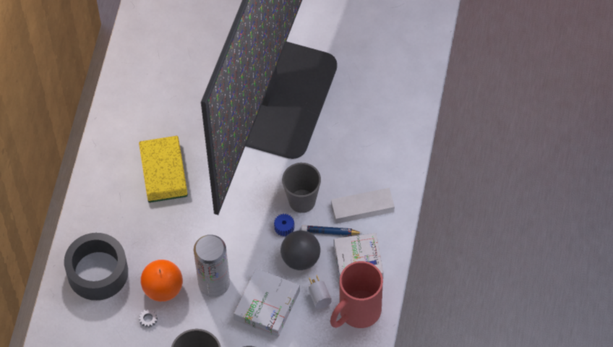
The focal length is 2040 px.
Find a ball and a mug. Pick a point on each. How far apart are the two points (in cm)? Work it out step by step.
Ball: pixel (300, 250), depth ≈ 335.6 cm
Mug: pixel (359, 296), depth ≈ 338.1 cm
Offset across the image ≈ 12.4 cm
Depth offset = 338.1 − 335.6 = 2.5 cm
Distance = √(offset across the image² + depth offset²) = √(12.4² + 2.5²) = 12.6 cm
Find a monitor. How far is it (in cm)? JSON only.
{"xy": [262, 92], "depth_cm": 341.3}
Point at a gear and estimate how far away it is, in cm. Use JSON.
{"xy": [284, 225], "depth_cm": 342.7}
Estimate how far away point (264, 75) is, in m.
3.392
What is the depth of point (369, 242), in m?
3.401
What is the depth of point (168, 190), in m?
3.448
